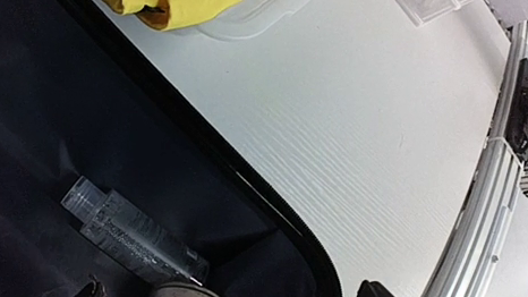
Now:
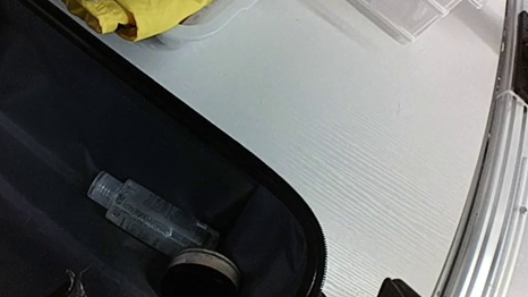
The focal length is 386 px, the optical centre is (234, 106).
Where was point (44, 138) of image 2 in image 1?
[14, 123]
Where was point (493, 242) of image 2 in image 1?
[464, 287]
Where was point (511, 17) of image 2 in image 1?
[513, 62]
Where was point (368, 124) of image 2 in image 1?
[372, 154]
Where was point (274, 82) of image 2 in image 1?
[286, 93]
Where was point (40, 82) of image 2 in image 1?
[18, 52]
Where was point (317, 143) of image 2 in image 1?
[320, 168]
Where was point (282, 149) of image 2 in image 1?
[284, 170]
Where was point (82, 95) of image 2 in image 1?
[71, 82]
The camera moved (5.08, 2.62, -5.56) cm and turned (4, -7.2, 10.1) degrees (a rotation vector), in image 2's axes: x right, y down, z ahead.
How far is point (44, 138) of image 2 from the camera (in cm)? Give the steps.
Same point in image 1: (14, 123)
Lens distortion: too large to triangulate
Depth ≈ 32.5 cm
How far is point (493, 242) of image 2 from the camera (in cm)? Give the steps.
Same point in image 1: (464, 287)
Lens distortion: too large to triangulate
Depth ≈ 40.4 cm
